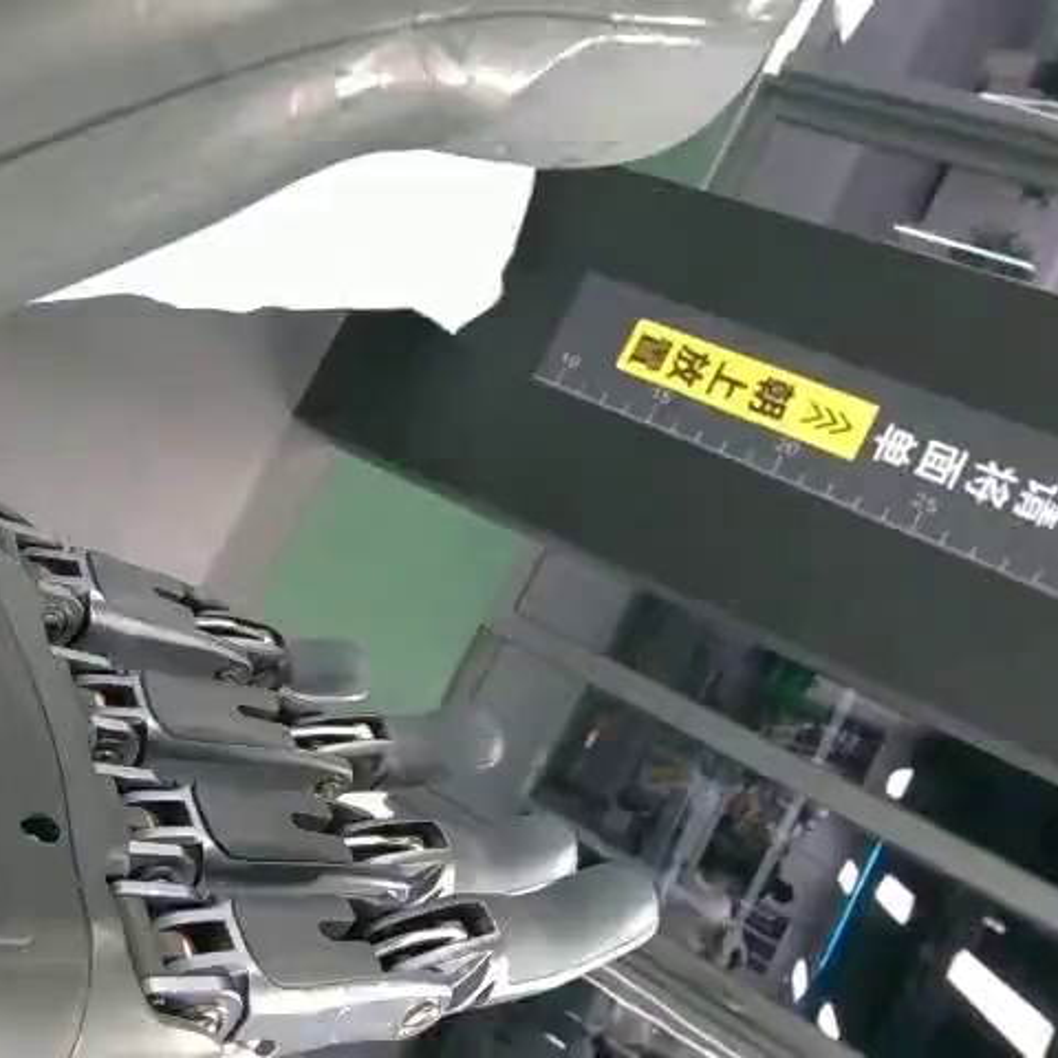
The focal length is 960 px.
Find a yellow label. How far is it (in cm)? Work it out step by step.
Location: (688, 364)
Edge pixels: (628, 341), (868, 435)
Span in the image = √((868 − 628)² + (435 − 341)²) = 258 px
Real span ≈ 9.1 cm
Distance from the camera = focal length × real span / span in the image = 960 × 9.1 / 258 = 33.9 cm
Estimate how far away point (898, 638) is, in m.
0.30
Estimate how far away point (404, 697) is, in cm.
70.0
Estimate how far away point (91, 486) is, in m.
0.32
